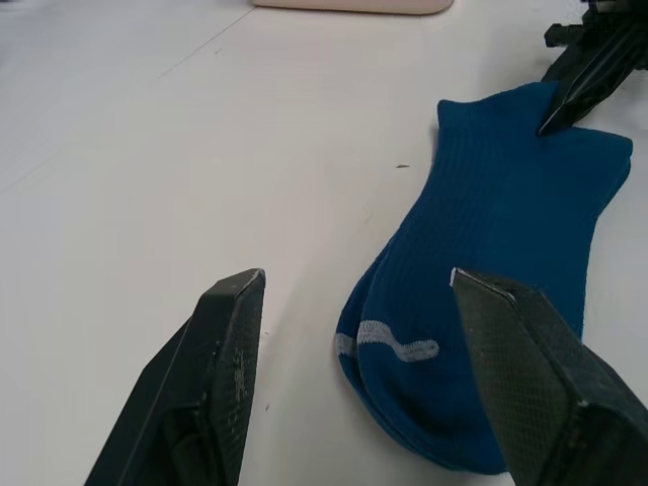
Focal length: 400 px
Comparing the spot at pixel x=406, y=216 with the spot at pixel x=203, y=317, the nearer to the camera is the spot at pixel x=203, y=317.
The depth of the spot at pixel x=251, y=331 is three inches.
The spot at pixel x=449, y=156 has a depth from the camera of nine inches.
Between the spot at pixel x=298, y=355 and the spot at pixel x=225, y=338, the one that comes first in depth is the spot at pixel x=225, y=338.
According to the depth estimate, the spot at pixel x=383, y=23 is fifteen inches from the camera.
